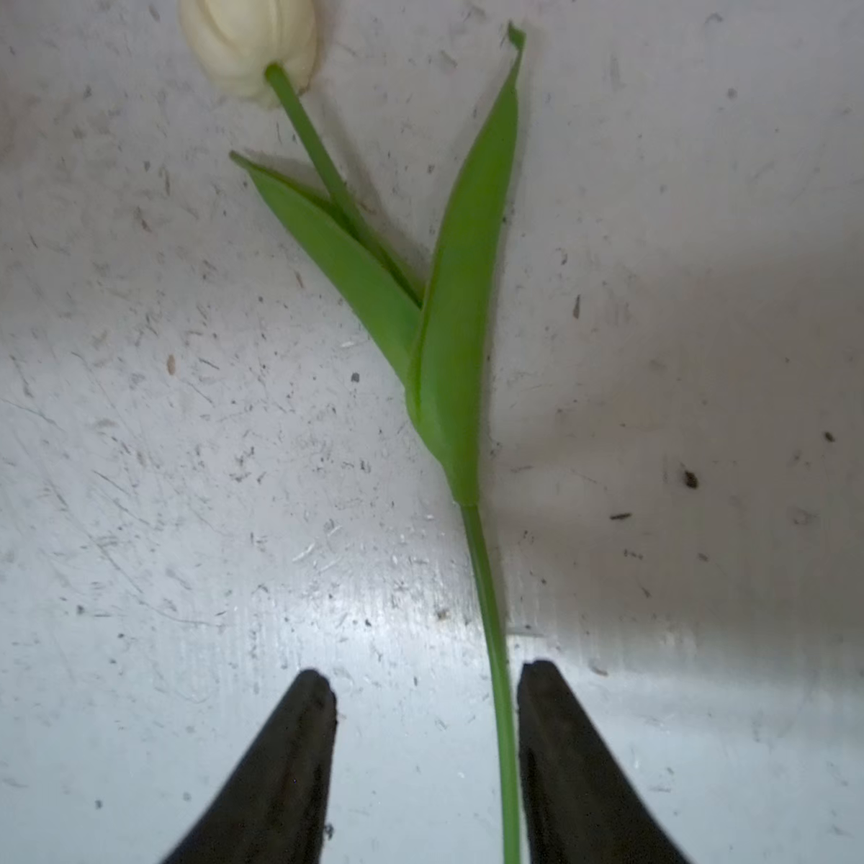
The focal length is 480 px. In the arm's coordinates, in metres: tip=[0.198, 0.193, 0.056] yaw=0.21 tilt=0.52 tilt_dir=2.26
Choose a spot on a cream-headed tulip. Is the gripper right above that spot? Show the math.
Cream-headed tulip: pixel (240, 34)
Going straight down, the gripper lands at: (460, 606)
Error right in the picture ≈ -0.060 m
Error up in the picture ≈ 0.152 m
Picture right, in the arm's axes = (cos(yaw), sin(yaw)) = (cos(0.21), sin(0.21)) = (0.978, 0.208)
Picture up, in the arm's axes = (-sin(yaw), cos(yaw)) = (-0.208, 0.978)
Move = error right × picture right + error up × picture up = -0.060 × (0.978, 0.208) + 0.152 × (-0.208, 0.978) = (-0.090, 0.136) m
Target = tip + move = (0.198, 0.193) + (-0.090, 0.136) = (0.108, 0.329) m
Length of the move = √((-0.090)² + 0.136²) = 0.163 m
Lined up (within 0.02 m)? 0.163 ≥ 0.02, so no
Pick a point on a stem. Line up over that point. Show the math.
Stem: pixel (278, 79)
Going straight down, the gripper lands at: (460, 606)
Error right in the picture ≈ -0.051 m
Error up in the picture ≈ 0.142 m
Picture right, in the arm's axes = (cos(yaw), sin(yaw)) = (cos(0.21), sin(0.21)) = (0.978, 0.208)
Picture up, in the arm's axes = (-sin(yaw), cos(yaw)) = (-0.208, 0.978)
Move = error right × picture right + error up × picture up = -0.051 × (0.978, 0.208) + 0.142 × (-0.208, 0.978) = (-0.079, 0.128) m
Target = tip + move = (0.198, 0.193) + (-0.079, 0.128) = (0.119, 0.321) m
Length of the move = √((-0.079)² + 0.128²) = 0.150 m
Lined up before moving (within 0.02 m)? 0.150 ≥ 0.02, so no
